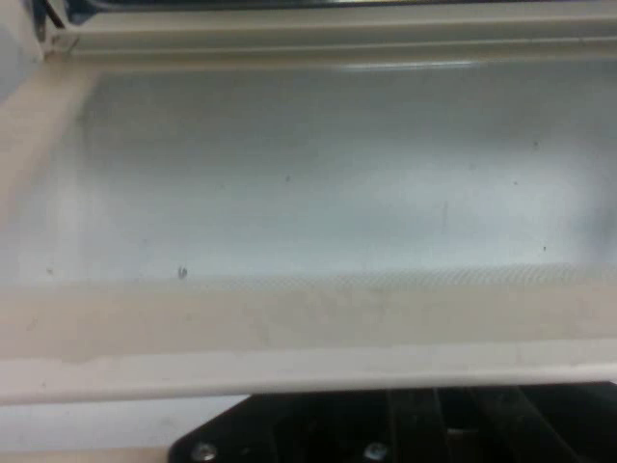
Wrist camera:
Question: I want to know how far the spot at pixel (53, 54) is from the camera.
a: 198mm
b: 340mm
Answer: b

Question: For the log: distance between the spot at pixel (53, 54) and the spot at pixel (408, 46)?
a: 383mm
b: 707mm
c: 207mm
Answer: c

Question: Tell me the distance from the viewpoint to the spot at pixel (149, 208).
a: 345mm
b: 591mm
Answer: a

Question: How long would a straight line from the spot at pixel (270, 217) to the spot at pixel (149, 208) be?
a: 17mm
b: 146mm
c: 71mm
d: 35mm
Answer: c

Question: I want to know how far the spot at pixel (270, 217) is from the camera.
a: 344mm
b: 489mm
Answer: a

